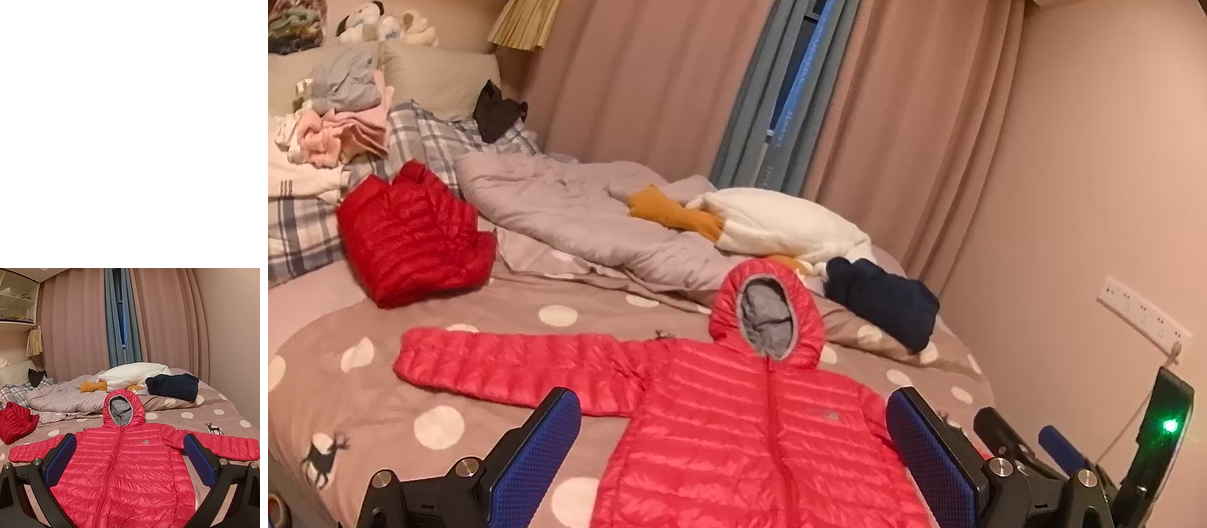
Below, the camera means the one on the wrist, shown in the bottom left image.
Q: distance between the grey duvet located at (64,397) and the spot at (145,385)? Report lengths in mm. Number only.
651

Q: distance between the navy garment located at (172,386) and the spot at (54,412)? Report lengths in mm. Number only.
828

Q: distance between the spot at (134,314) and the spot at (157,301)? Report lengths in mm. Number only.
341

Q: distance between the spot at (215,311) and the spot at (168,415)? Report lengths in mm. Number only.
1350

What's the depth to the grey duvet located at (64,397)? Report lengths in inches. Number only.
37.4

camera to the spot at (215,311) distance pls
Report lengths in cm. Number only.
94.1

